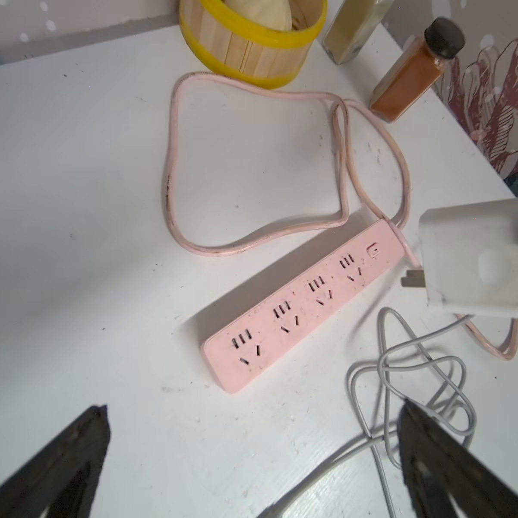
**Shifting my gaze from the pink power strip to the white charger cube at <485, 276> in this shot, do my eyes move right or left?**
right

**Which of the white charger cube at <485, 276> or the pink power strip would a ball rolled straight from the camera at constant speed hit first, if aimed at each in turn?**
the white charger cube

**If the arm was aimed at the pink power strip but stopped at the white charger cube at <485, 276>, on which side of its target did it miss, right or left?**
right

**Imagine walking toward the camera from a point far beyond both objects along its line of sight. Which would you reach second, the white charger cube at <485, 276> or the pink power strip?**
the white charger cube

